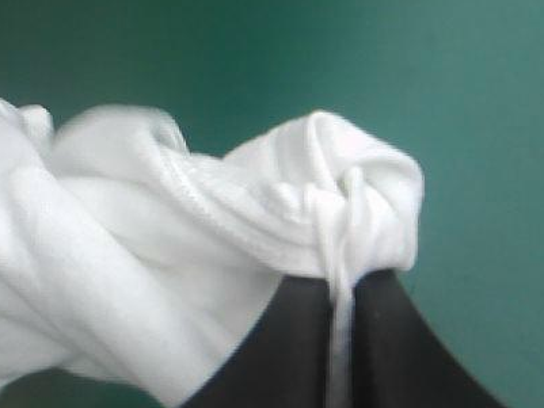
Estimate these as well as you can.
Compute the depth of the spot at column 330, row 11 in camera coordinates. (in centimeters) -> 51.8 centimeters
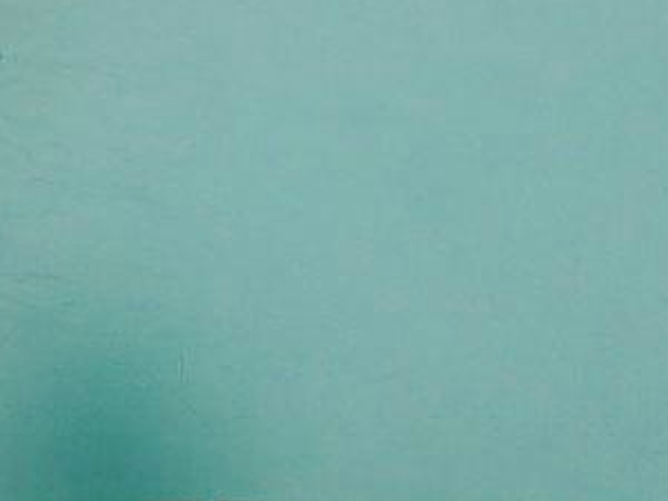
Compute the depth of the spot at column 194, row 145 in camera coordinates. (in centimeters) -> 32.8 centimeters
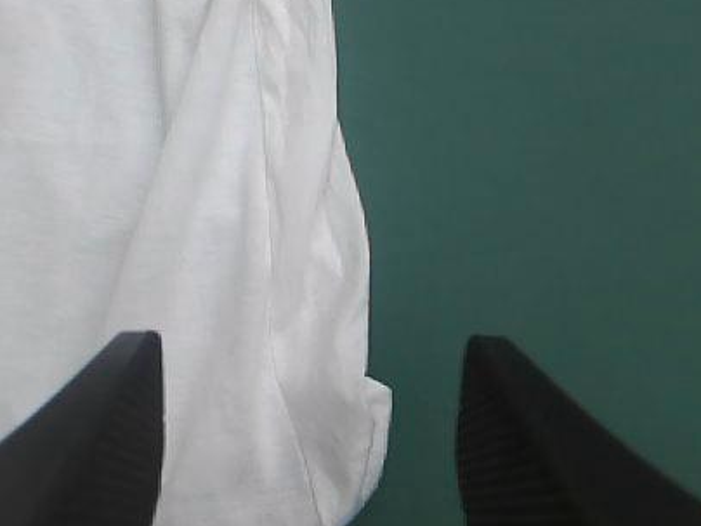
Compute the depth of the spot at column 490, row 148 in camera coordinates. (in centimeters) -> 35.2 centimeters
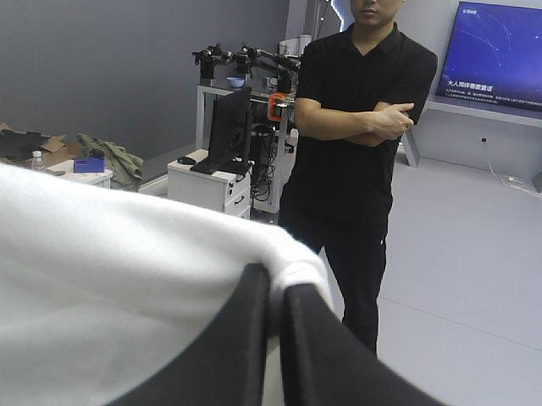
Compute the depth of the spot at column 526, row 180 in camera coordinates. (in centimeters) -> 423.1 centimeters
